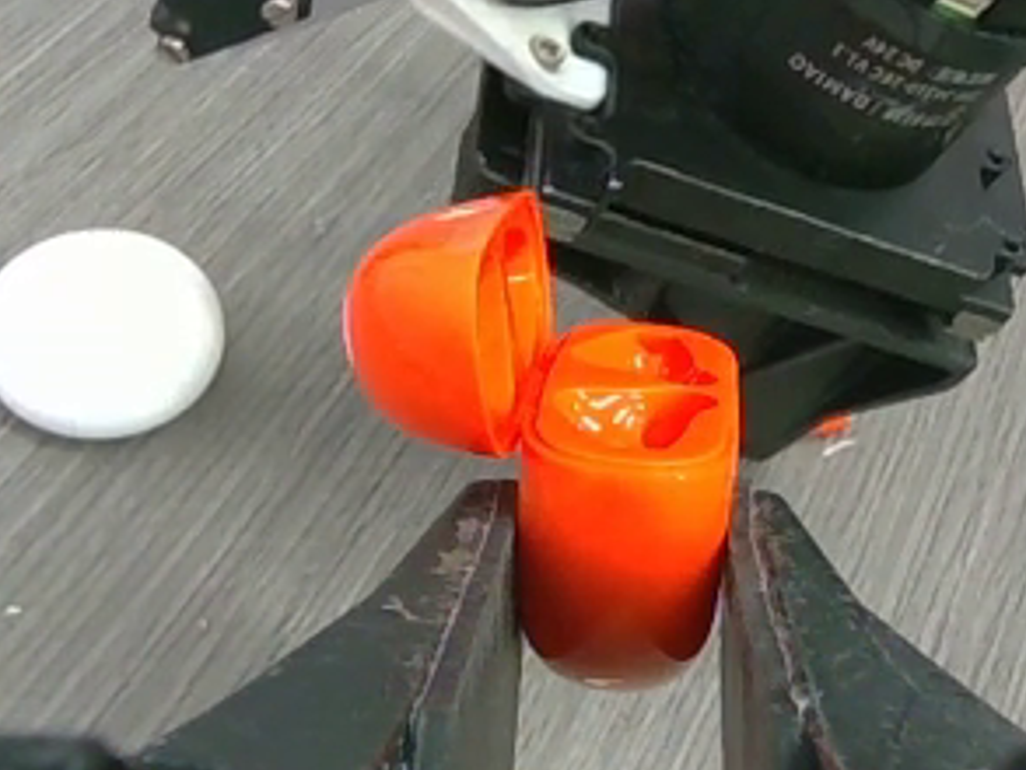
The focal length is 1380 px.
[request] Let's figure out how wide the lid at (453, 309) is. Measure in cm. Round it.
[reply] Approximately 2 centimeters
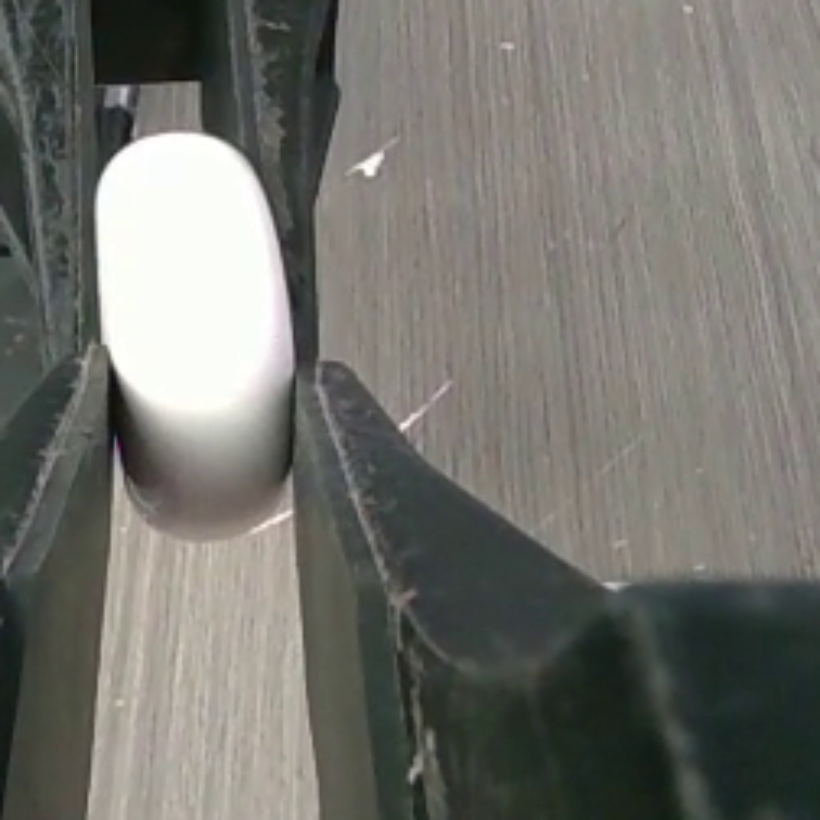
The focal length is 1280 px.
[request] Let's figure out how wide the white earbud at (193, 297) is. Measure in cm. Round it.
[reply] Approximately 2 centimeters
